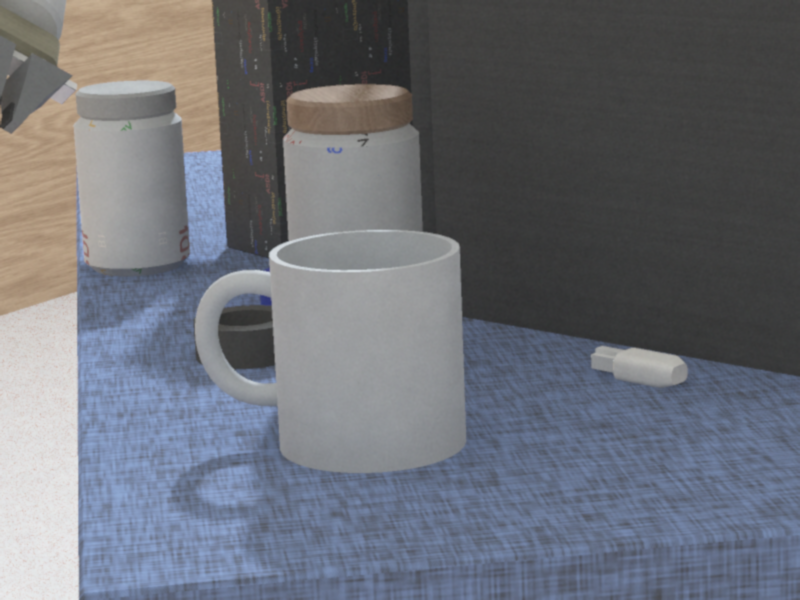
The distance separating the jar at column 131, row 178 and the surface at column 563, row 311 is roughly 0.286 metres.
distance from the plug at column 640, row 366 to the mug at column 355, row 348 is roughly 0.170 metres
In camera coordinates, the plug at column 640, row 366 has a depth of 0.974 metres.
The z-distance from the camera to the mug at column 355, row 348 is 0.861 metres.
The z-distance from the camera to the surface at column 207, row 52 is 5.609 metres.
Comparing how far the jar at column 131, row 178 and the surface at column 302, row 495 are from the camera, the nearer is the surface at column 302, row 495.
